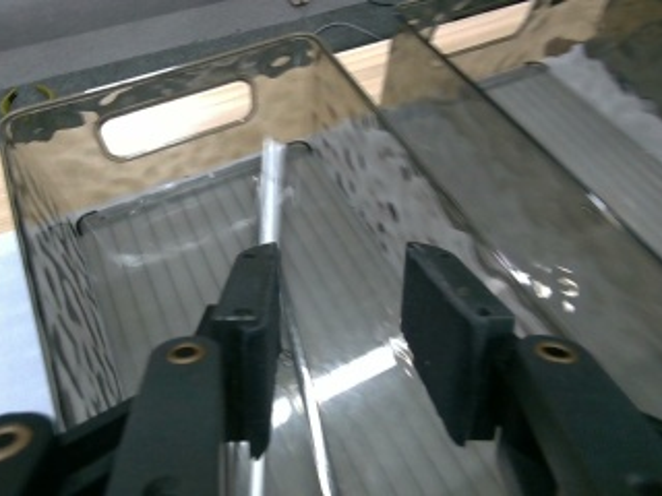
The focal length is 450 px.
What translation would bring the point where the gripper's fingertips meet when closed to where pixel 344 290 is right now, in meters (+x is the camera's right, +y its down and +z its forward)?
(0.004, 0.015, 0.121)

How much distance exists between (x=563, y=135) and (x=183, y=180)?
0.832 feet

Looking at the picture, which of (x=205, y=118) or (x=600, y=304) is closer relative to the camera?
(x=600, y=304)

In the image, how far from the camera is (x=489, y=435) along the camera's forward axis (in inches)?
3.08

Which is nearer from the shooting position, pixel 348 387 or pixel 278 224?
pixel 348 387

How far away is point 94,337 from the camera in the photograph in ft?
0.628

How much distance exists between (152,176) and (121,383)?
118 millimetres

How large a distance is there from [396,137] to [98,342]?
161mm

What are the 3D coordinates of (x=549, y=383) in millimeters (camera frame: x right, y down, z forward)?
(30, 18, 63)

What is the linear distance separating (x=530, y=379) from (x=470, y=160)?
19.1cm

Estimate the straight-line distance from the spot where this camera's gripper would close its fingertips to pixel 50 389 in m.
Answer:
0.094

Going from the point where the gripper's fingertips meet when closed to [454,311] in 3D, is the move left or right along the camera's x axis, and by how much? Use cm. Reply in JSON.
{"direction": "right", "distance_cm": 1.8}

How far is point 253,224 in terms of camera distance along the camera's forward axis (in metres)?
0.253

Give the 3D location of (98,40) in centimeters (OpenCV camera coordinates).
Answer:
(-76.6, -68.4, 142.6)

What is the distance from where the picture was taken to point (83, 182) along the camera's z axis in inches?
9.28

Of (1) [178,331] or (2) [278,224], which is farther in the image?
(2) [278,224]

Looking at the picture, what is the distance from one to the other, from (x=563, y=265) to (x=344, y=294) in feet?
0.337

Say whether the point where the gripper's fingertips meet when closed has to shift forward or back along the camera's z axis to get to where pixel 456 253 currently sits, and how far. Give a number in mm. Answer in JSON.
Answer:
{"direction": "forward", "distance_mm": 74}

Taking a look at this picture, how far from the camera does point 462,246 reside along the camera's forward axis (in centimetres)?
18.3

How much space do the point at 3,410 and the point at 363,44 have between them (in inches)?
59.94

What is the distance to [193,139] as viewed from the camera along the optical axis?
0.819ft

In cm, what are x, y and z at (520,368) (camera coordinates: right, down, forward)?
(2.8, 1.8, 6.8)

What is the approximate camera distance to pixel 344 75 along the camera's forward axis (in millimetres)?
215

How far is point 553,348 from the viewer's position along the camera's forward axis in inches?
2.79

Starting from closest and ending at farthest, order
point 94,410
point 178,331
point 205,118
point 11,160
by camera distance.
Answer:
point 94,410 → point 11,160 → point 178,331 → point 205,118

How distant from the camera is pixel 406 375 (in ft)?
0.700

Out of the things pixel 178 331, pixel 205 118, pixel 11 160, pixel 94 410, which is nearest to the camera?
pixel 94 410
